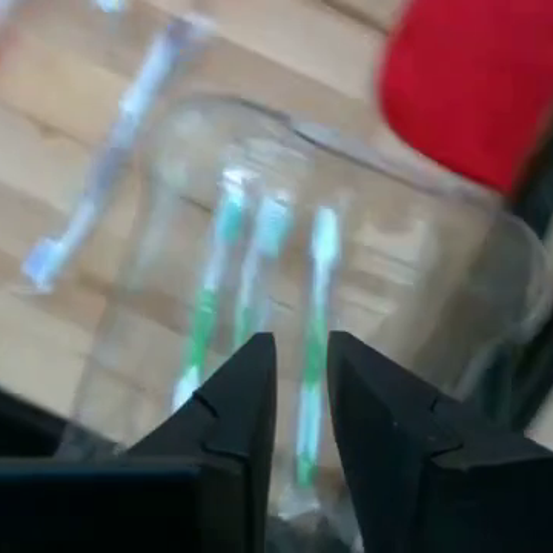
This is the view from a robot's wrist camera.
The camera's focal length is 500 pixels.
Moving forward 9 cm along where it's aimed, does the hand stay short of the toothbrush at (x=324, y=240)? Return a boolean. true
My fingers vs the toothbrush at (x=324, y=240): how far apart, left to right? Reply in plain English. Relative to the jaws, the side-to-side position of the toothbrush at (x=324, y=240) is 2.6 cm to the right.
